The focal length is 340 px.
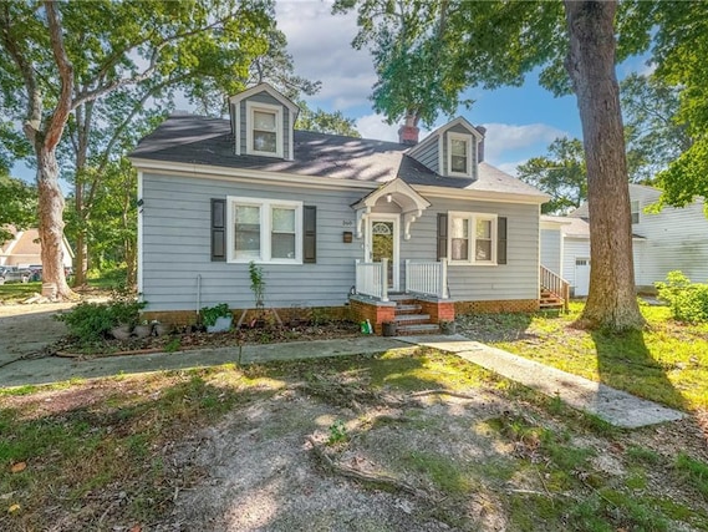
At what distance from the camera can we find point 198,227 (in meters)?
7.21

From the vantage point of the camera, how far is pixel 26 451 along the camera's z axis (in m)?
2.59

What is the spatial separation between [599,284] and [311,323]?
6.40 m

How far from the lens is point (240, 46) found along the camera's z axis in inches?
487

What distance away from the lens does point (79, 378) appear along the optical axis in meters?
4.34

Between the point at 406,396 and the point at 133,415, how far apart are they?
2.82m

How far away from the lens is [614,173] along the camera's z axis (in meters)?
7.48

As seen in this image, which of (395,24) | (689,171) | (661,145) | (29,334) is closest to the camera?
(29,334)

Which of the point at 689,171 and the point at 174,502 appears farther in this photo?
the point at 689,171

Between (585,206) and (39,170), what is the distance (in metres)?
28.3

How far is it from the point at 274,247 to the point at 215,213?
4.89 feet

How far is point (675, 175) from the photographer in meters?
9.96

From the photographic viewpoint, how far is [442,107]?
13.4 metres

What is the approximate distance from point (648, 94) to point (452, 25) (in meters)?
21.7

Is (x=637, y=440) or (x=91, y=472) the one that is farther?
(x=637, y=440)

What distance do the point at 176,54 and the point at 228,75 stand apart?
194 centimetres

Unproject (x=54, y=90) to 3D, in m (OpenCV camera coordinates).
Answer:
(-13.92, -8.13, 15.00)

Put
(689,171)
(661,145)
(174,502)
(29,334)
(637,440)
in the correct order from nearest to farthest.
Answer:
(174,502) < (637,440) < (29,334) < (689,171) < (661,145)

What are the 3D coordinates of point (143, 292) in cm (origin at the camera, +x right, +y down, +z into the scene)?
(-442, 55, 685)

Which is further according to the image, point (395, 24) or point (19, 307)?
point (395, 24)

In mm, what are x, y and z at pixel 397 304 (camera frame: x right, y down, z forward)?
(1010, 913, 7994)

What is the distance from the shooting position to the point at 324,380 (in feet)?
13.9

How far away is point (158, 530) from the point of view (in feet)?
6.16
